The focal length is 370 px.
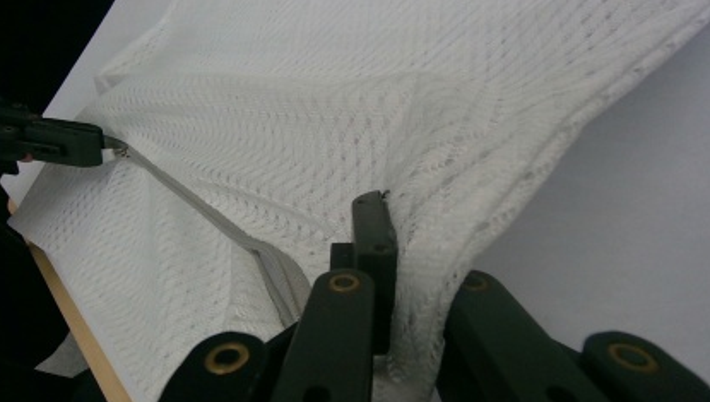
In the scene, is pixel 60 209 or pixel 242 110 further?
pixel 60 209

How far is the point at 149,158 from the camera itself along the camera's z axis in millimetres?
251

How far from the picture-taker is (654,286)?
3.92 inches

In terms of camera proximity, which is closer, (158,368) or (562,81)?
(562,81)

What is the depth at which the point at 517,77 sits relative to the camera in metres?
0.123

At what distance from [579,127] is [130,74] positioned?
35.5 cm

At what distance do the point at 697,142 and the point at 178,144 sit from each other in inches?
9.85

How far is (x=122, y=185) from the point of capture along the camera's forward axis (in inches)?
10.24

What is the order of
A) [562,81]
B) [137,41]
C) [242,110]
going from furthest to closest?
1. [137,41]
2. [242,110]
3. [562,81]

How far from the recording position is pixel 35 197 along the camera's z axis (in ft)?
1.049

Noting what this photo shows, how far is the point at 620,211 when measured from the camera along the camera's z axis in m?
0.109

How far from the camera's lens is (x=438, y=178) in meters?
0.097

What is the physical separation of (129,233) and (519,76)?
0.234 m

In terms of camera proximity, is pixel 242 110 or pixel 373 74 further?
pixel 242 110

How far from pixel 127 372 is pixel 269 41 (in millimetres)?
206

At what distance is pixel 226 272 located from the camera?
6.80 inches

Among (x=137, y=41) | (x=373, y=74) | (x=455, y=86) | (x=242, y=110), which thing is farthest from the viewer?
(x=137, y=41)

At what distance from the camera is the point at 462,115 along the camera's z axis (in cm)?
12.2

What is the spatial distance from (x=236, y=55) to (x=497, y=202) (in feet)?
0.742

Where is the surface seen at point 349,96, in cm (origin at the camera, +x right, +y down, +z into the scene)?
(-0.2, -4.8, 17.2)

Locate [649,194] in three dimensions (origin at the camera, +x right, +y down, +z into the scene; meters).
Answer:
(0.085, -0.002, 0.107)

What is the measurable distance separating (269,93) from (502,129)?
0.141 m

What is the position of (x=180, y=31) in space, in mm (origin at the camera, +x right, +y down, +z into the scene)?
(-147, -143, 311)
